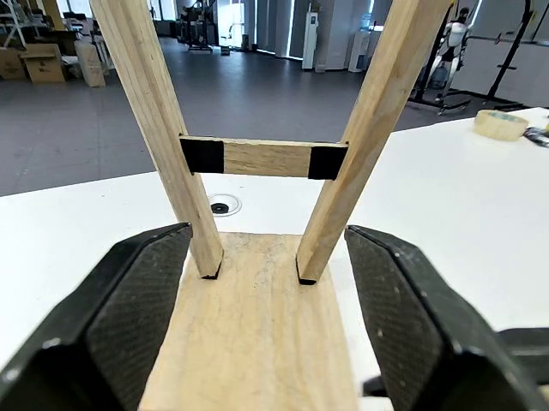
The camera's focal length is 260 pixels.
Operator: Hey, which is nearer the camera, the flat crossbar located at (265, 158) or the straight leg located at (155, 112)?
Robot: straight leg
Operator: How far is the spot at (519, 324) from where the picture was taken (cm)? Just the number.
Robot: 24.7
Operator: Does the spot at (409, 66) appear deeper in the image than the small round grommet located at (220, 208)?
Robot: nope
